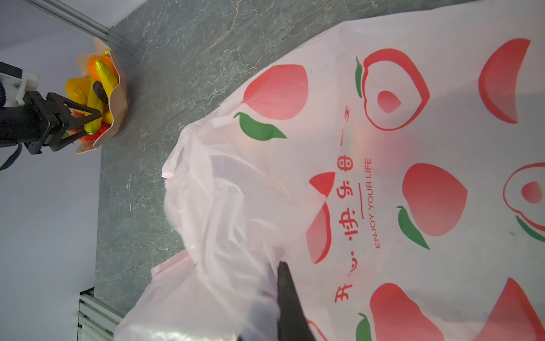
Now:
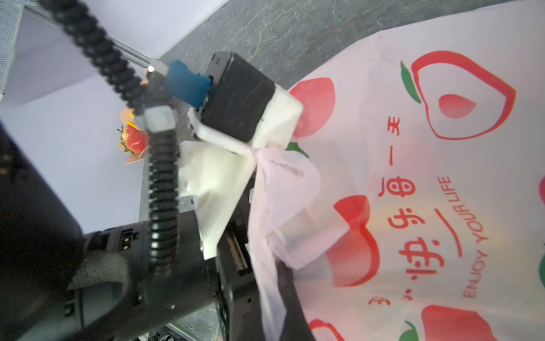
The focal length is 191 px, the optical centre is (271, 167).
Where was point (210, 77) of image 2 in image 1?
moved
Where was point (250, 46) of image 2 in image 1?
[225, 20]
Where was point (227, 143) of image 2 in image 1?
moved
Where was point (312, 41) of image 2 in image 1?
[298, 19]
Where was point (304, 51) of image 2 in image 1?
[289, 30]
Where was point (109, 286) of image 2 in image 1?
moved
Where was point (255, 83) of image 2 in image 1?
moved
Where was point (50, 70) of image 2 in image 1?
out of view
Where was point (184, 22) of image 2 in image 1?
out of view
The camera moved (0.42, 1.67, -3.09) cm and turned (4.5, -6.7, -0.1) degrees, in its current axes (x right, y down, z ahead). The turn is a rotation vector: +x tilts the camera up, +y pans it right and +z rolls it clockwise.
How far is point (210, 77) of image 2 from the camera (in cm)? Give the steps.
Match in image 1: it moved, so can't triangulate
Depth ~ 7.9 cm
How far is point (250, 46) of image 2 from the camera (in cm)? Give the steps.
Match in image 1: (225, 20)
Lens distortion: small, but non-square pixels can throw off triangulation
Depth ~ 39.3 cm
